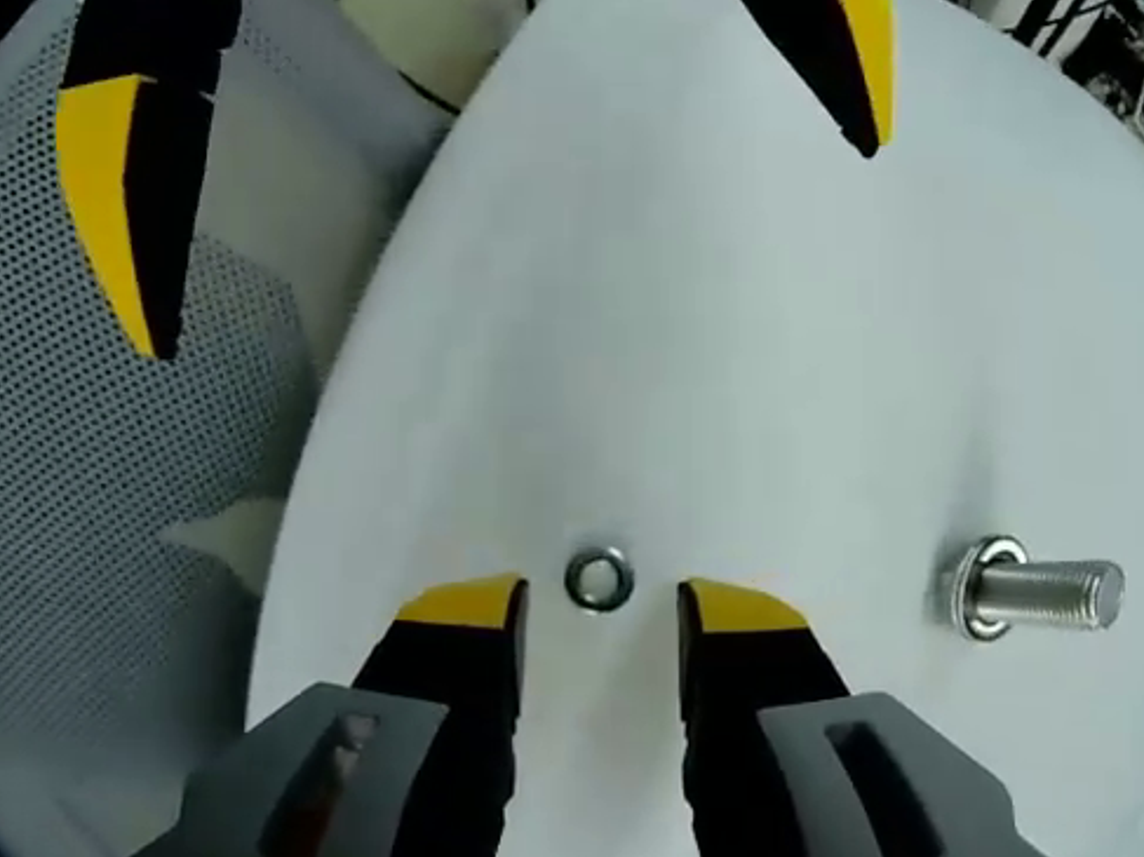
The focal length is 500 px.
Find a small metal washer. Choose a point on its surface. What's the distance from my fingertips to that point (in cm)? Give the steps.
Where the fingertips would meet: pixel (596, 594), depth ≈ 12.5 cm
Small metal washer: pixel (597, 555), depth ≈ 13.0 cm
Ahead = object depth − fingertip depth = 13.0 − 12.5 = 0.5 cm
Right of the fingertips ≈ 0.0 cm
Down from the fingertips ≈ -1.0 cm
Distance = √(ahead² + right² + down²) = √(0.5² + 0.0² + (-1.0)²) = 1.1 cm
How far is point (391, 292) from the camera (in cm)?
15.8
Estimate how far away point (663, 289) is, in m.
0.154
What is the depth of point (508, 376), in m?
0.147
